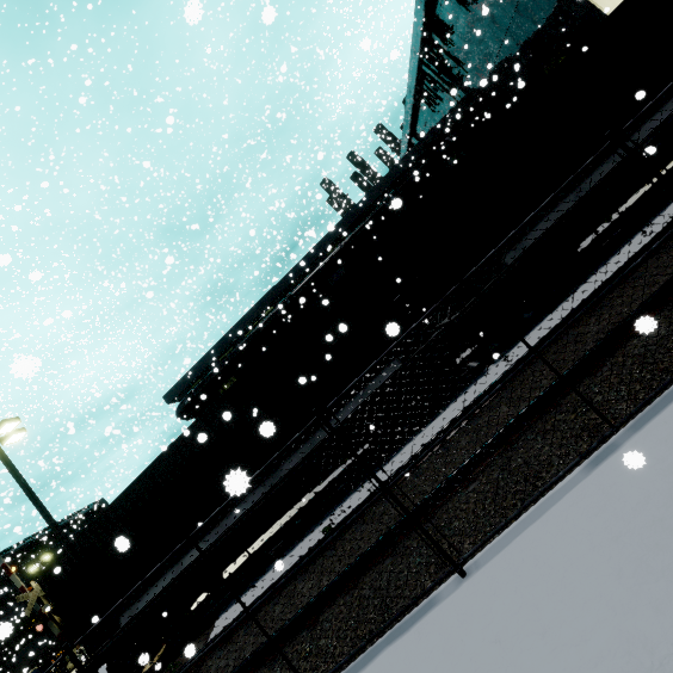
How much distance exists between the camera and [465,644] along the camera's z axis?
3.21 meters

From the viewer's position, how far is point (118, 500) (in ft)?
33.6

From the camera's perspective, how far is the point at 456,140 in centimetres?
2556

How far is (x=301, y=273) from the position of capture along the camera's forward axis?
2731 cm

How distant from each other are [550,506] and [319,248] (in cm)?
2472

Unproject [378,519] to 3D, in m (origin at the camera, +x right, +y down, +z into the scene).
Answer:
(0.71, 3.15, 6.67)

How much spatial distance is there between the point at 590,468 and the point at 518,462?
3.00ft

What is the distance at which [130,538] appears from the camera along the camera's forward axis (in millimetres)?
10144

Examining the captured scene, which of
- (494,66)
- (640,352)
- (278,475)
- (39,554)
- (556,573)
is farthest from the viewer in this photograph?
(39,554)

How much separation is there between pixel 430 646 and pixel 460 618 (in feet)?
1.19

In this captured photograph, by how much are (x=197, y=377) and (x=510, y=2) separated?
29.1m

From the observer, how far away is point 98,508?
54189 mm

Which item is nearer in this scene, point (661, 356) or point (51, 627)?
point (661, 356)

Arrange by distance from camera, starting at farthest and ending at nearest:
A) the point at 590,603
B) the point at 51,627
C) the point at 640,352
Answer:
the point at 51,627 > the point at 640,352 > the point at 590,603

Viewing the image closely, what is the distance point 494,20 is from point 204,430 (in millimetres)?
25835

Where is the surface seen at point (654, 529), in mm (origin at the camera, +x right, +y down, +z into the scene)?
(2214, 1345, 2783)

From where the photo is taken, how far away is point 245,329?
2776cm

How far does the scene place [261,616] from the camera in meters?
7.18

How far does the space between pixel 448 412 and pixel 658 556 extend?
6248 millimetres

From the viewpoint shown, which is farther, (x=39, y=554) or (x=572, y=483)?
(x=39, y=554)

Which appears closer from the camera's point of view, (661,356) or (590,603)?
(590,603)

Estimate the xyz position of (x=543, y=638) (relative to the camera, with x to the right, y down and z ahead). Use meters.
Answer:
(1.42, 2.09, 2.73)

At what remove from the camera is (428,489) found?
606 cm
